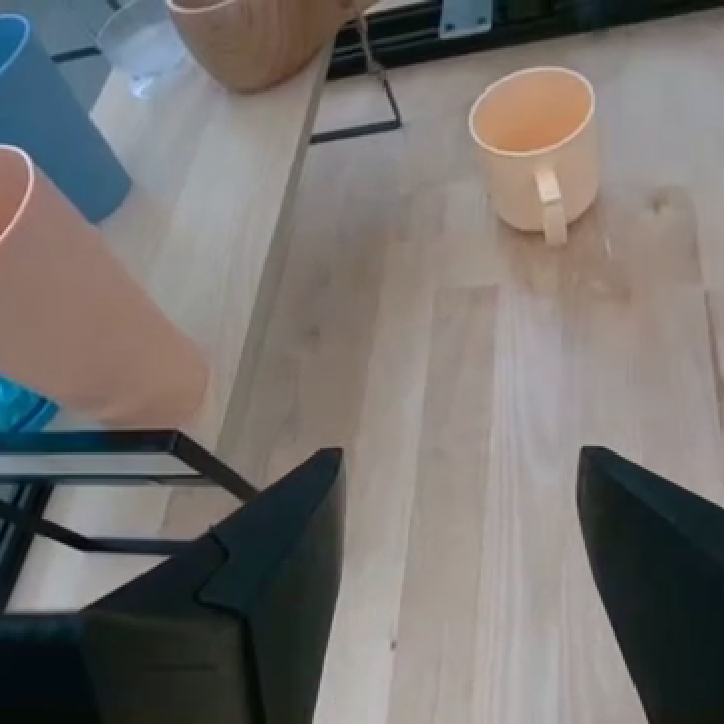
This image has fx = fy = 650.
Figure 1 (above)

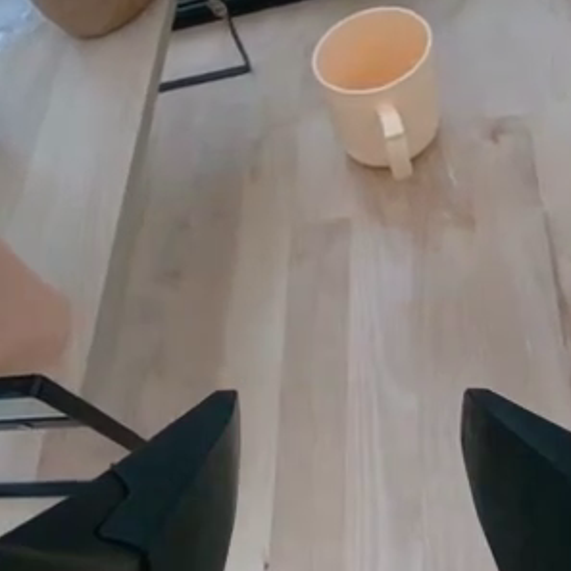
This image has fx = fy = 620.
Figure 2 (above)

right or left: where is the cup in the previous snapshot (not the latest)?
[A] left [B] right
[B]

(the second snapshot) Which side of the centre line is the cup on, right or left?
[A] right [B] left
[A]

